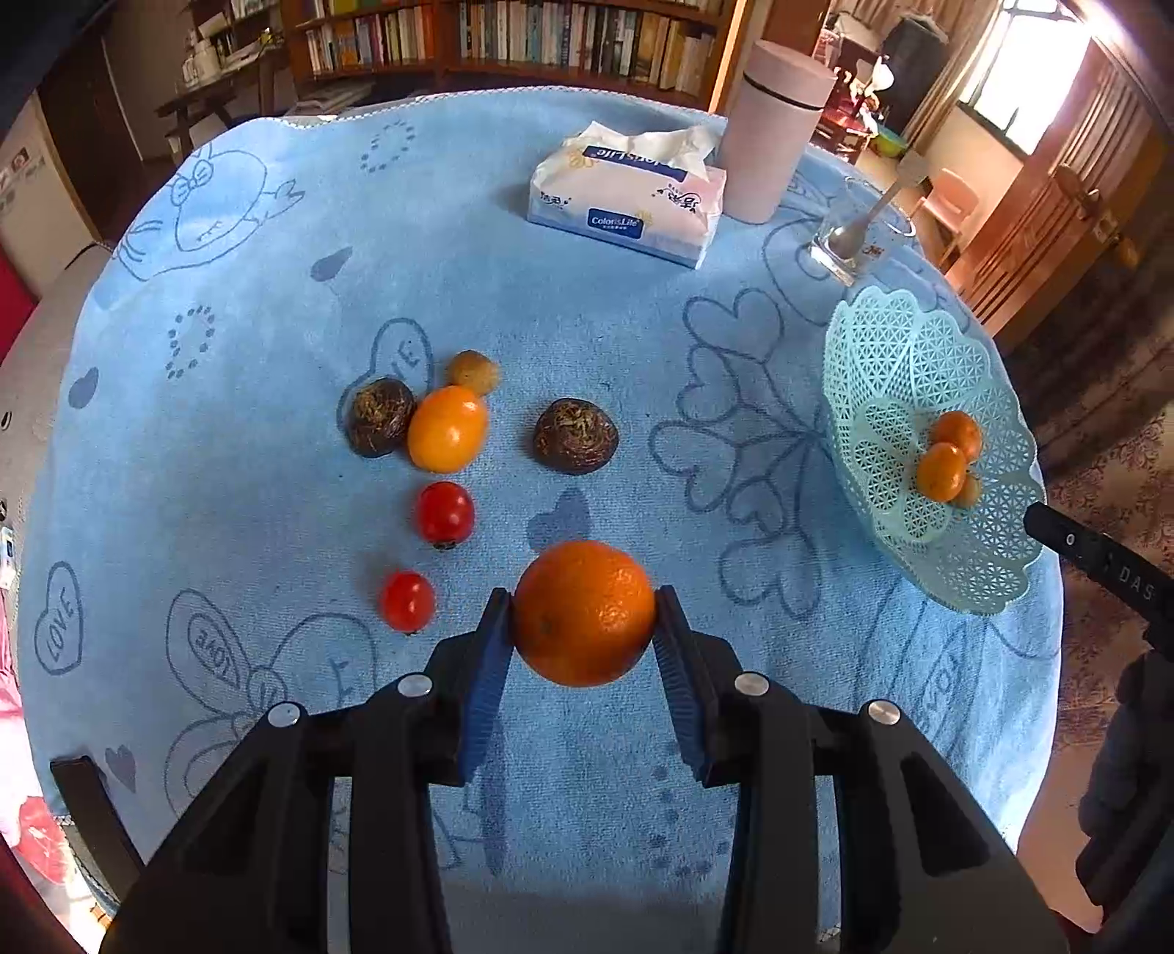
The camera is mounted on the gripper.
Of the statements the orange at (585,607) is nearer or the tissue pack is nearer, regarding closeness to the lens, which one is an error?
The tissue pack is nearer
A helper must lay a rope straight from the camera to one object. Which requires the longest rope, the orange at (585,607) or the tissue pack?
The tissue pack
